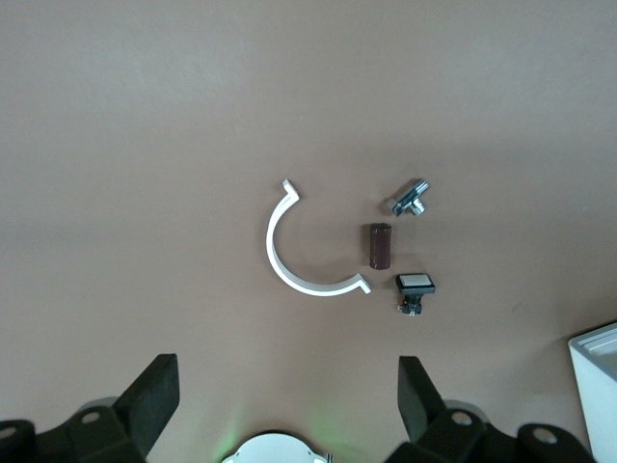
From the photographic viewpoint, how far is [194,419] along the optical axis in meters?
0.63

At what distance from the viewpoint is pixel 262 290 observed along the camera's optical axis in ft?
1.83

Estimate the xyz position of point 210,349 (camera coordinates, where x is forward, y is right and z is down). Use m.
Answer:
(0.589, -0.159, 0.180)

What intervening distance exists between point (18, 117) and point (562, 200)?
0.73 m

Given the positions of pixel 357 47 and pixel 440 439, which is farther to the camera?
pixel 357 47

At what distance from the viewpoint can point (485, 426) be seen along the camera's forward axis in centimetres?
10.3

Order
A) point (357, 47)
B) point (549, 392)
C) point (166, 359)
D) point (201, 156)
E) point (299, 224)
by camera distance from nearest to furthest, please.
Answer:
point (166, 359), point (357, 47), point (201, 156), point (299, 224), point (549, 392)

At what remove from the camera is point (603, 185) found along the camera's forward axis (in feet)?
1.72

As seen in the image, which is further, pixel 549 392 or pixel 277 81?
pixel 549 392

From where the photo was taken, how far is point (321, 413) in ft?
2.10

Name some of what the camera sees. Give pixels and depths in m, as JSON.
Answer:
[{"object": "white curved clamp", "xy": [275, 255], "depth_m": 0.523}, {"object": "metal fitting", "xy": [412, 198], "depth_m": 0.501}, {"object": "brown block", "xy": [378, 246], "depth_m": 0.516}, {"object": "white-capped switch", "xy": [415, 285], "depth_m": 0.532}, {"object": "white drawer cabinet", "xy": [598, 387], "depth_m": 0.557}]

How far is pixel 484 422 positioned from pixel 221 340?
20.68 inches

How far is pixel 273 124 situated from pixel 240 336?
32.2 centimetres

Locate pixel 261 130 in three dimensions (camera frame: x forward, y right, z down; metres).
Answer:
(0.481, -0.064, -0.135)

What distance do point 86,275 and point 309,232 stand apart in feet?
1.08

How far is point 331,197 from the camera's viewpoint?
514 millimetres

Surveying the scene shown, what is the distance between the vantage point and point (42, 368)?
1.934ft

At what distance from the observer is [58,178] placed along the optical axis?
1.610ft
